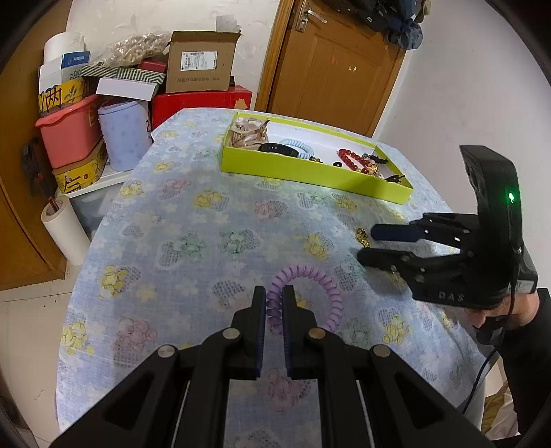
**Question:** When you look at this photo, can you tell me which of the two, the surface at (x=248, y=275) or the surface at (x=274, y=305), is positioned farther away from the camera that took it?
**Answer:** the surface at (x=248, y=275)

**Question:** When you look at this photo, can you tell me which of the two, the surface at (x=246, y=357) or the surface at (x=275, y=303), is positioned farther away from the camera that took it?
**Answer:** the surface at (x=275, y=303)

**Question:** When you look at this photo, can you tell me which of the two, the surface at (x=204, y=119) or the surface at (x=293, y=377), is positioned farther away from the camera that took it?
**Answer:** the surface at (x=204, y=119)

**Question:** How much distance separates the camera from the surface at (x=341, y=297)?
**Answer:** 159 millimeters

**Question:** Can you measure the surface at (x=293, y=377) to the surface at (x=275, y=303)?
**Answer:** 56 millimeters

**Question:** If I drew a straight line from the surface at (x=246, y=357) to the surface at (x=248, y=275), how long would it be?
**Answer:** 88 millimeters

